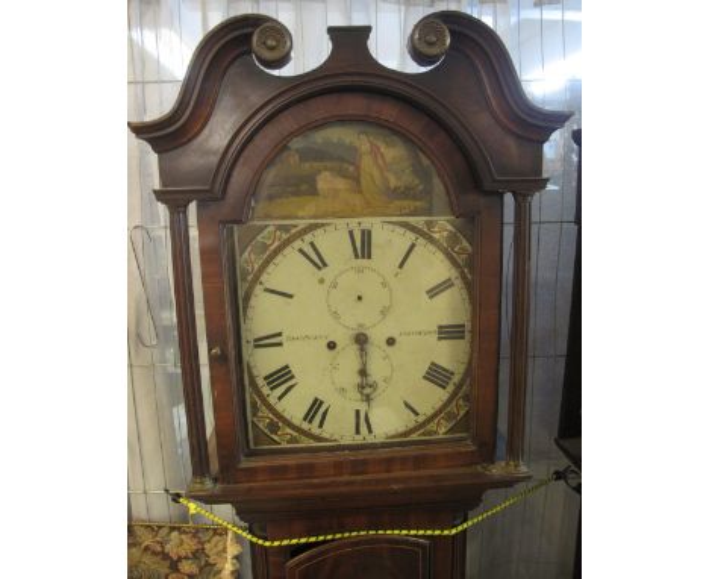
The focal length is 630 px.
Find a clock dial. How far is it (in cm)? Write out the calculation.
Pixel: (361, 331)
Endpoints: (255, 397), (470, 252)
Size in the image = √((470 − 255)² + (397 − 252)²) = 259 px
Real size ≈ 36.0 cm
Depth = focal length × real size ÷ size in the image = 630 × 36.0 ÷ 259 = 87.6 cm
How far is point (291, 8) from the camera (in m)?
1.11
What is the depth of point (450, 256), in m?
0.87
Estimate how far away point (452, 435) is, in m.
0.91
